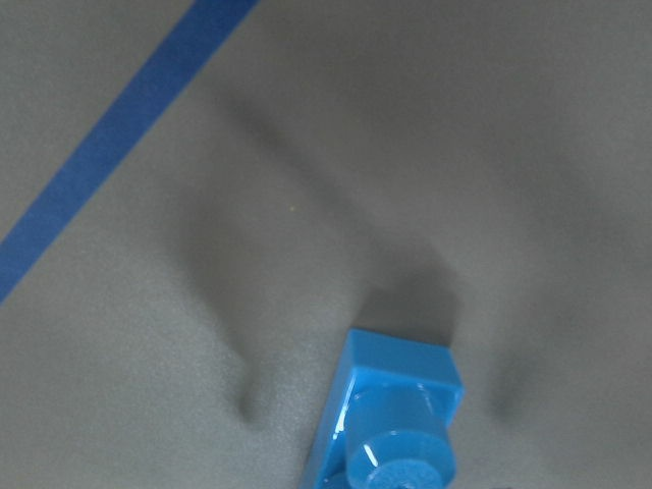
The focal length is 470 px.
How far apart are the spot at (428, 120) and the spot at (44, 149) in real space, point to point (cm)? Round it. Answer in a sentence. The Euclidean distance from the spot at (428, 120) to the spot at (44, 149) measures 10 cm.
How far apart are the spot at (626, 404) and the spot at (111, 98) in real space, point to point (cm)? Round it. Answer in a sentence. The Euclidean distance from the spot at (626, 404) to the spot at (111, 98) measures 18 cm.
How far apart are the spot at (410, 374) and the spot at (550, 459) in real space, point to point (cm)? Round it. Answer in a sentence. The Euclidean distance from the spot at (410, 374) to the spot at (550, 459) measures 8 cm.
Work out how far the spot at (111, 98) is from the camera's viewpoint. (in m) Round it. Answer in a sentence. The z-distance from the camera to the spot at (111, 98) is 0.12 m.
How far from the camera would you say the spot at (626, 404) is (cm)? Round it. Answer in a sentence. Along the camera's viewing axis, the spot at (626, 404) is 16 cm out.
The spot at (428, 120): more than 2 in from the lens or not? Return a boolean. true
